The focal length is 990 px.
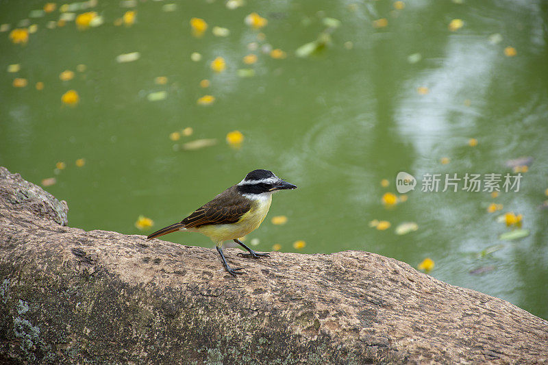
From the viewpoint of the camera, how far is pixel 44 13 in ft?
51.0

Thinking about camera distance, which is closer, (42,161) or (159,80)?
(42,161)

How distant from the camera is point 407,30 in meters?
13.9

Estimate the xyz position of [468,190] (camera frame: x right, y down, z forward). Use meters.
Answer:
(1.93, 0.07, 9.76)

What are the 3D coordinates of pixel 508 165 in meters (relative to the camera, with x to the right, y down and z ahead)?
(2.37, -0.17, 9.95)

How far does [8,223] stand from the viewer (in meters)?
5.39

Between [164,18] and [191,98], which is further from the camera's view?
[164,18]

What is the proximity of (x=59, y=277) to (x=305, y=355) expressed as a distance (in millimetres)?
1323

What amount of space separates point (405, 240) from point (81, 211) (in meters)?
3.10

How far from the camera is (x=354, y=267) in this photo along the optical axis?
206 inches

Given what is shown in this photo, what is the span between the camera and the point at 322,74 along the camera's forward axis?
41.5 feet

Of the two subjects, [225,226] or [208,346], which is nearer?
[208,346]

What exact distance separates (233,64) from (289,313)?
361 inches

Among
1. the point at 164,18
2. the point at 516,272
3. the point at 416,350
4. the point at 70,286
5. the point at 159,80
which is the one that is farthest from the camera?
the point at 164,18

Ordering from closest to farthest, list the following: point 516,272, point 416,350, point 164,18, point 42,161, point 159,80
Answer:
point 416,350
point 516,272
point 42,161
point 159,80
point 164,18

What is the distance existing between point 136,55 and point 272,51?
1.87 metres

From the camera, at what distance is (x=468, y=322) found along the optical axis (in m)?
4.45

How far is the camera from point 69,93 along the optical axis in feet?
40.5

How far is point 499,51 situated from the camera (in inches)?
513

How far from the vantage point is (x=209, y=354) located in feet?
13.6

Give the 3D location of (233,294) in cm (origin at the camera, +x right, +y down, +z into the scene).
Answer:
(-18, 50, 441)

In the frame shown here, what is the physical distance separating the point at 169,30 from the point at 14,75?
96.2 inches

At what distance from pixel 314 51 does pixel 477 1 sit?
3.09m
